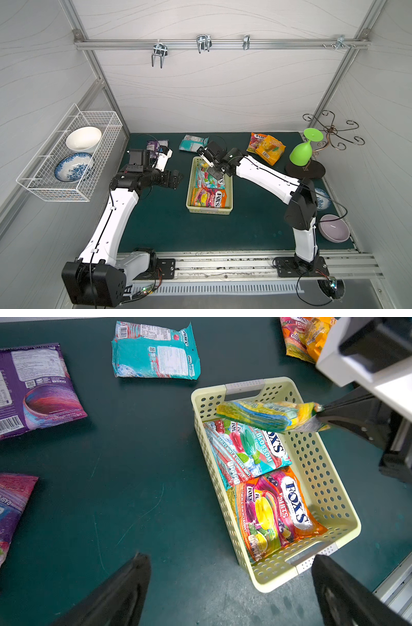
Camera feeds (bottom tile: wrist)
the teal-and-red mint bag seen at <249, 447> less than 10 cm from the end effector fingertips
no
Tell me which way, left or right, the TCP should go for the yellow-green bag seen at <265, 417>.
right
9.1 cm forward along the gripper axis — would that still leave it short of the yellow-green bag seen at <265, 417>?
yes
